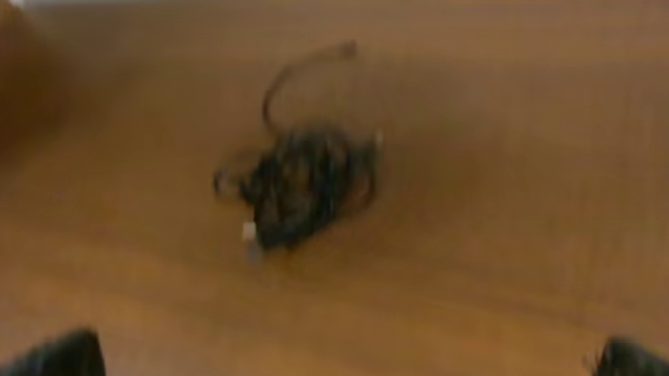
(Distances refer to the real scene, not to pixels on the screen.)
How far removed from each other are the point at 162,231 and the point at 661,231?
46.6 cm

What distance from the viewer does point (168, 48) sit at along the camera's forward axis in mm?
747

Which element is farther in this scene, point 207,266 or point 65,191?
point 65,191

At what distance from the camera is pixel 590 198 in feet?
1.361

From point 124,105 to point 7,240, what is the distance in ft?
0.720

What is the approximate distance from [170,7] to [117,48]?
4.08 inches

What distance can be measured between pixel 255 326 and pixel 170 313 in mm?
93

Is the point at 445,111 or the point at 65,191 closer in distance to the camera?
the point at 445,111

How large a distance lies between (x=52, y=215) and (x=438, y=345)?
1.597ft

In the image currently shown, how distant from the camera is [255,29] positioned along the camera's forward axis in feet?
2.307

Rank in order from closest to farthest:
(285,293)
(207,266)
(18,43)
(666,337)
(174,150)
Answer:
(666,337) < (285,293) < (207,266) < (174,150) < (18,43)

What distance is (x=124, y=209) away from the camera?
592 mm

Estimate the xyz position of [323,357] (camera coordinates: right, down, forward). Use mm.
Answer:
(-8, 137, 420)

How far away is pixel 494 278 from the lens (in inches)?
16.01

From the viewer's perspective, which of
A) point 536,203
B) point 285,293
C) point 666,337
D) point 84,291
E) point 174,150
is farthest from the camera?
point 174,150

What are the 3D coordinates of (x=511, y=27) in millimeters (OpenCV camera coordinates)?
(194, -176, 549)

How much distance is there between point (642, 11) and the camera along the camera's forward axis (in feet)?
1.642

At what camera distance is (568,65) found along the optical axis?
0.495 m

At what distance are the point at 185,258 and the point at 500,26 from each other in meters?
0.417

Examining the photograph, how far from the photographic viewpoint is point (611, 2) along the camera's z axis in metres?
0.521

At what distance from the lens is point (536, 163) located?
44.9 centimetres

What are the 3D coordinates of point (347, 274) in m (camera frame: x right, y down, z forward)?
(0.012, 0.075, 0.453)
